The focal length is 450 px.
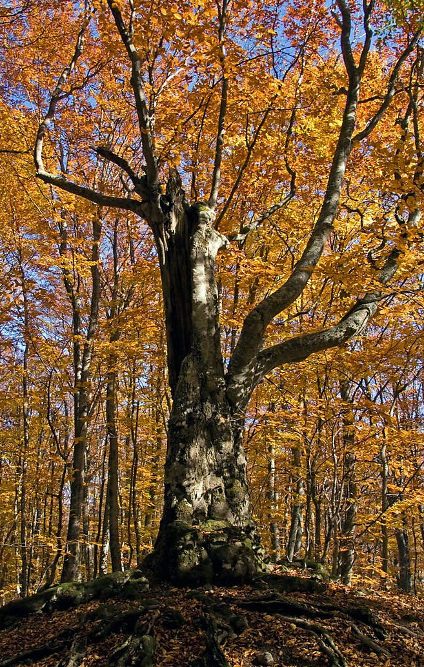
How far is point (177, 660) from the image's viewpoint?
3009 millimetres

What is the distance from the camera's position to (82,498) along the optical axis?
935 centimetres

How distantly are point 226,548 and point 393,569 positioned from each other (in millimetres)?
20946

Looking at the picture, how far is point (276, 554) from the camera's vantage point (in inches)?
400

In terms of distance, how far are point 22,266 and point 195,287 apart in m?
5.39

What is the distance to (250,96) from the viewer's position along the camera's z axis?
6.85m

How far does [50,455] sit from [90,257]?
6.73 m

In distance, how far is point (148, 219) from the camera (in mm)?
5943

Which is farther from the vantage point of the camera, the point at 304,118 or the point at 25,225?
the point at 25,225

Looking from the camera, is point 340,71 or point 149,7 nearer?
point 149,7

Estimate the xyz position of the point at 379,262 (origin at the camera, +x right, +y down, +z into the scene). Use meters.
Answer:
(2.12, -0.89, 5.97)

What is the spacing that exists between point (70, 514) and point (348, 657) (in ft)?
23.1

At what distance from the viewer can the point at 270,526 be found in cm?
1436

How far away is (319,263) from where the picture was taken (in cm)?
706

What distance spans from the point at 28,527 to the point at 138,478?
17.4ft

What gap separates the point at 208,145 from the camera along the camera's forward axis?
8664 millimetres

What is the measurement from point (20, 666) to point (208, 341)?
3412 mm

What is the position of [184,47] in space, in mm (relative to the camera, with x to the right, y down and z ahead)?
(-384, -3791, 6226)

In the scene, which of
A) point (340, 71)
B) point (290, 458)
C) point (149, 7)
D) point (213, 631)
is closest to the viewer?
point (213, 631)

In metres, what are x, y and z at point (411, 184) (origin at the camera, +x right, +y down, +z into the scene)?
(2.09, -1.56, 5.02)

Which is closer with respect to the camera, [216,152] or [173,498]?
[173,498]

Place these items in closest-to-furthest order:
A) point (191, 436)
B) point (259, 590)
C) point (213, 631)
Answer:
point (213, 631) → point (259, 590) → point (191, 436)

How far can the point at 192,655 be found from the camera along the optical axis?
3059 mm
